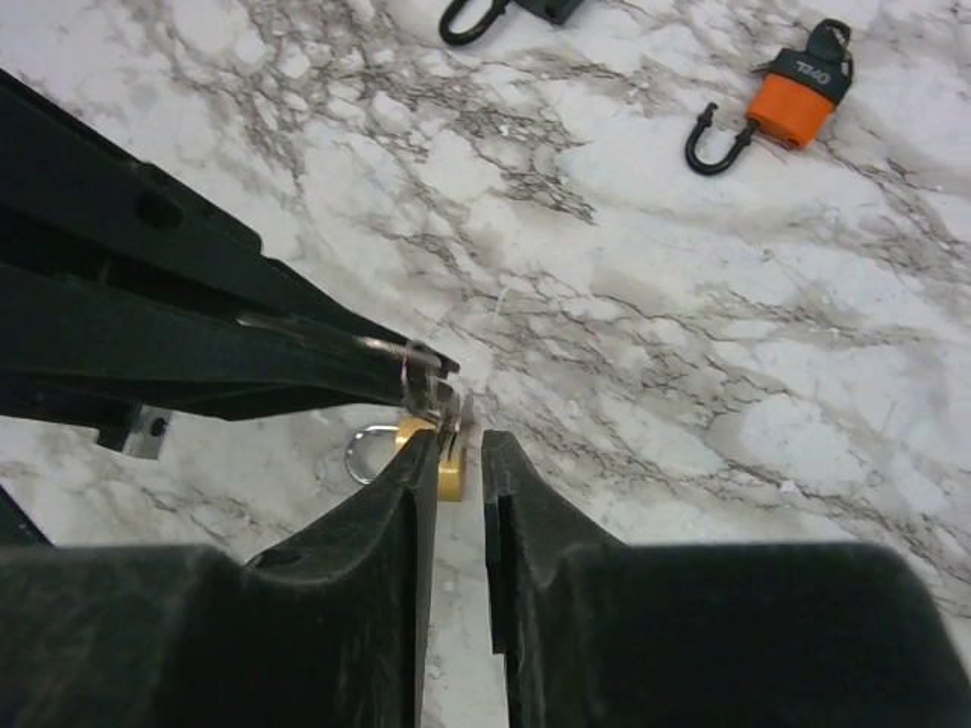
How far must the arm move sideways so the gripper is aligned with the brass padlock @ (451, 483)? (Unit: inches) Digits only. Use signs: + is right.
-0.5
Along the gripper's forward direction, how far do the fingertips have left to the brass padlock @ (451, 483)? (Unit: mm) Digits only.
82
